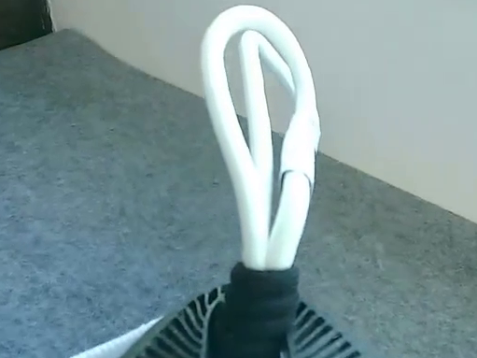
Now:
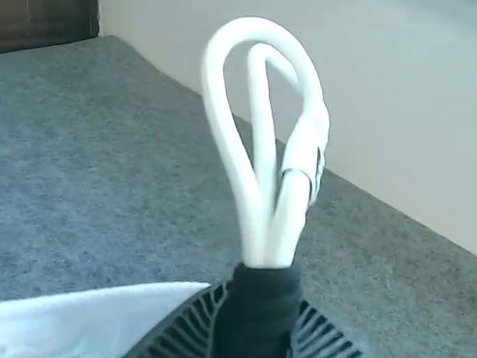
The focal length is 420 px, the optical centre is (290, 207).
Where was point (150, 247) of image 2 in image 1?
[131, 258]
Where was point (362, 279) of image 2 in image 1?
[354, 263]
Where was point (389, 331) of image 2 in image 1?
[385, 314]
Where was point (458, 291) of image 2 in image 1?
[454, 261]
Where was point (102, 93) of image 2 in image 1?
[63, 96]
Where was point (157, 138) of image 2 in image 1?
[126, 138]
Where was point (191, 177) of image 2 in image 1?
[166, 175]
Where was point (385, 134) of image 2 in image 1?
[365, 103]
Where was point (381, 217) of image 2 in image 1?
[368, 192]
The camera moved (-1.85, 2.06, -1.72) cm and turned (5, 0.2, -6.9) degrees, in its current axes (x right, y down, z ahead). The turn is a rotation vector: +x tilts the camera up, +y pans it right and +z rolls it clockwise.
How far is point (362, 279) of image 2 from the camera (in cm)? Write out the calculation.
Same point in image 1: (354, 263)
Lens distortion: small
Without the rotation = (354, 263) rotated by (-5, -0.2, 6.9) degrees = (344, 308)
Disparity in y = 308 - 279 = 29 px
Pixels from centre = 308 - 207 = 101 px
Depth = (focal length * move down - pixels from centre * move ahead) / disparity = (420 * 2.06 - 101 * (-1.72)) / 29 = (865.2 - (-173.72)) / 29 = 1038.92 / 29 = 35.8 cm
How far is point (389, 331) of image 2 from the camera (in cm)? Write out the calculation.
Same point in image 1: (385, 314)
Lens distortion: small
Without the rotation = (385, 314) rotated by (-5, -0.2, 6.9) degrees = (370, 365)
Disparity in y = 365 - 331 = 34 px
Pixels from centre = 365 - 207 = 158 px
Depth = (focal length * move down - pixels from centre * move ahead) / disparity = (420 * 2.06 - 158 * (-1.72)) / 34 = (865.2 - (-271.76)) / 34 = 1136.96 / 34 = 33.4 cm
